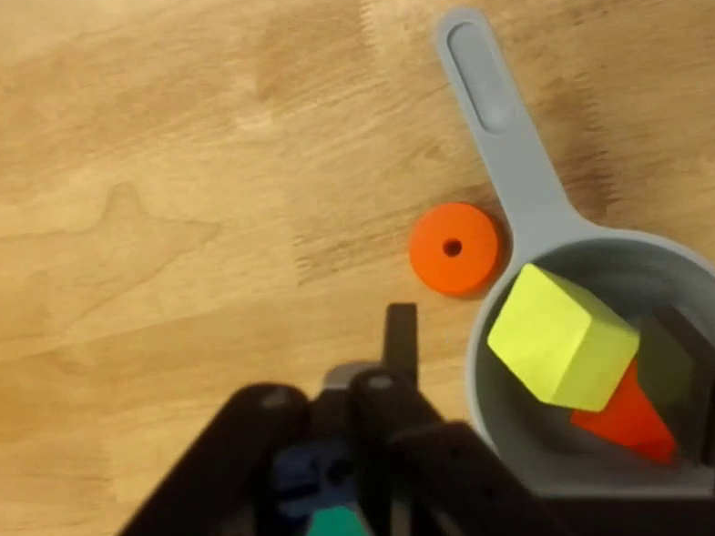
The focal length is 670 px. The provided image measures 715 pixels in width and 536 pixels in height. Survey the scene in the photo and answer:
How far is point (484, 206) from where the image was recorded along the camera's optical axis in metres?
0.27

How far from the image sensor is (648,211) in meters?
0.24

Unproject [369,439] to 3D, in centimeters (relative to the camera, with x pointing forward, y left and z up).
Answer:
(11.2, -0.2, -2.9)

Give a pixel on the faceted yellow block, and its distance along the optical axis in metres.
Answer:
(562, 342), 0.188 metres

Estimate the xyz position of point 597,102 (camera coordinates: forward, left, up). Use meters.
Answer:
(0.252, -0.093, 0.064)

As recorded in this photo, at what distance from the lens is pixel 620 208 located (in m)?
0.25

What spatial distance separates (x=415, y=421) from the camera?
10.6 centimetres

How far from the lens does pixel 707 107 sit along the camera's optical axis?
0.779 feet

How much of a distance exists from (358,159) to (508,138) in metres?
0.09

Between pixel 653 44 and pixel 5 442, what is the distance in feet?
1.14

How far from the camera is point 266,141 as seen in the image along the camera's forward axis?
0.997 feet

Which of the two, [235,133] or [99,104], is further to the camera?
[99,104]

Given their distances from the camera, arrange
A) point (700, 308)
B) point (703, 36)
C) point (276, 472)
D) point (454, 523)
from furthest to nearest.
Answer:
point (703, 36) → point (700, 308) → point (276, 472) → point (454, 523)

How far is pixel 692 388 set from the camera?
13.3 cm

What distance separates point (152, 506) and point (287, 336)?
0.20 m

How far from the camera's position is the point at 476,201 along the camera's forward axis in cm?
26.6

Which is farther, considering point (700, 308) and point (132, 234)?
point (132, 234)

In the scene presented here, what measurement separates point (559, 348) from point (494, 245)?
0.234ft
